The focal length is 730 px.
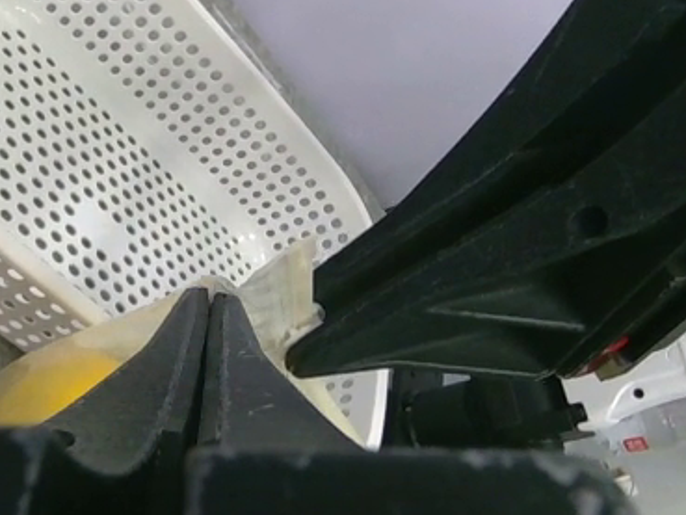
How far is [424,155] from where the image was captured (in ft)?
2.66

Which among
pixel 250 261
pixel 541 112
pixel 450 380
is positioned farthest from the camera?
pixel 450 380

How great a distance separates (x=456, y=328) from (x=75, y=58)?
1.121 feet

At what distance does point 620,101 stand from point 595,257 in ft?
0.13

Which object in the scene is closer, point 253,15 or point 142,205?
point 142,205

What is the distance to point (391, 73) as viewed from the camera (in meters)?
0.75

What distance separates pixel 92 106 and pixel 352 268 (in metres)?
0.32

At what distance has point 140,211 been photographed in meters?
0.45

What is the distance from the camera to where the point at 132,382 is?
93 millimetres

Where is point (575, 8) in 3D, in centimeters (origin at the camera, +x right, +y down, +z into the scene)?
(5.4, -5.9, 17.7)

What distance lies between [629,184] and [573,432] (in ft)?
1.39

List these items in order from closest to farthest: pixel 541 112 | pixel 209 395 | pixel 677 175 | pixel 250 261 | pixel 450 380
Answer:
pixel 209 395
pixel 677 175
pixel 541 112
pixel 250 261
pixel 450 380

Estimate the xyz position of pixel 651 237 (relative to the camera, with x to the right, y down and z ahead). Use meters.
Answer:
(0.072, -0.005, 0.181)

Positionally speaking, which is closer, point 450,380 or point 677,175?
point 677,175

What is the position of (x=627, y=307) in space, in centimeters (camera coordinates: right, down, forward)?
(7.1, 1.2, 19.6)

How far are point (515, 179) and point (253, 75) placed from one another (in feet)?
1.02

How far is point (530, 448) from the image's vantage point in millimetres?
565

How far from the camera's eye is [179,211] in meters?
0.48

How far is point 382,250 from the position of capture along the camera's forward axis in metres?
0.19

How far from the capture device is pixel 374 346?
190mm

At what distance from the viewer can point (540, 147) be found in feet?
0.60

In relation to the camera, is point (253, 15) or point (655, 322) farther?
point (253, 15)

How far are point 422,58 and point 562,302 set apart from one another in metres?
0.58
